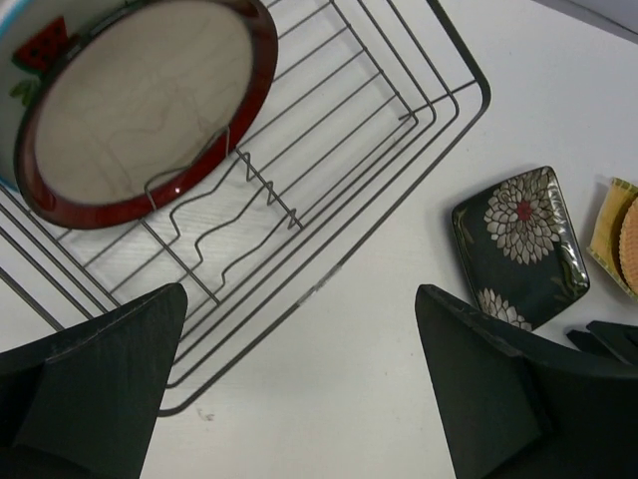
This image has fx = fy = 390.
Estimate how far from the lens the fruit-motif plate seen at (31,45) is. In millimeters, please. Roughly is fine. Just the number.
176
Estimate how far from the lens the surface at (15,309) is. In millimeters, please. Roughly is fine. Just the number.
321
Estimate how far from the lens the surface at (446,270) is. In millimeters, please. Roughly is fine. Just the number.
478
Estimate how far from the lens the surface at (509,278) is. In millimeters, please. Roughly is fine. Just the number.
503
